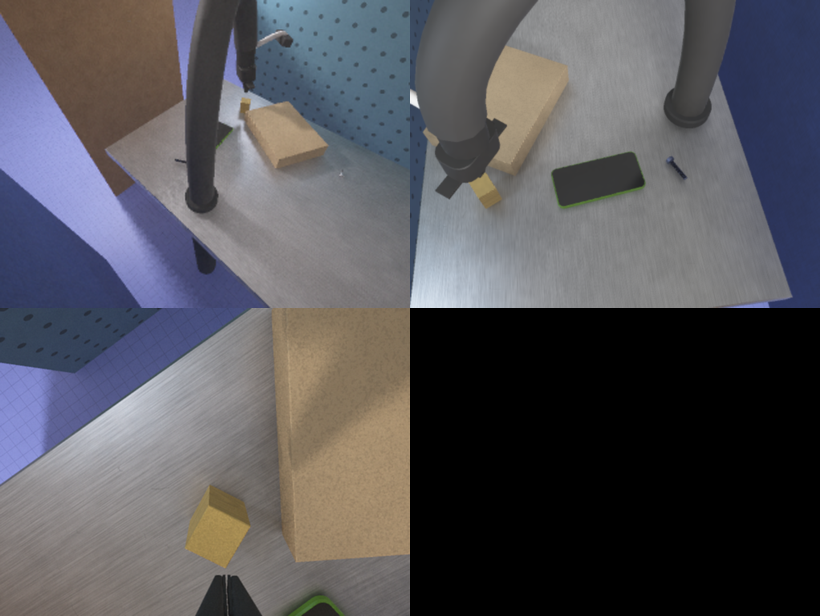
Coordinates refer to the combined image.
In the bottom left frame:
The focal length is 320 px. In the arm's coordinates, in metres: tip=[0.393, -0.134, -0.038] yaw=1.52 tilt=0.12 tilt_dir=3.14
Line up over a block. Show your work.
Block: pixel (217, 527)
Going straight down, the gripper lands at: (223, 546)
Error right in the picture ≈ -0.005 m
Error up in the picture ≈ 0.013 m
Picture right, in the arm's axes = (cos(yaw), sin(yaw)) = (cos(1.52), sin(1.52)) = (0.051, 0.999)
Picture up, in the arm's axes = (-sin(yaw), cos(yaw)) = (-0.999, 0.051)
Move = error right × picture right + error up × picture up = -0.005 × (0.051, 0.999) + 0.013 × (-0.999, 0.051) = (-0.013, -0.004) m
Target = tip + move = (0.393, -0.134) + (-0.013, -0.004) = (0.380, -0.138) m
Length of the move = √((-0.013)² + (-0.004)²) = 0.014 m
Already lined up (within 0.02 m)? 0.014 < 0.02, so yes
